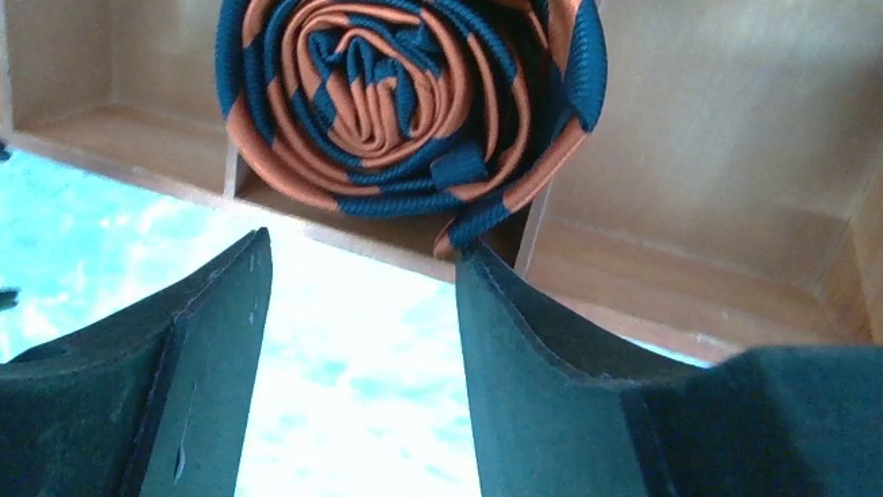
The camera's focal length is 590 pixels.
Question: Along the approach direction, how far is the wooden tray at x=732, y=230 past the fingertips?
Answer: About 0.016 m, forward only.

Question: Left or right: where is the wooden tray relative to the jaws?
Answer: The wooden tray? right.

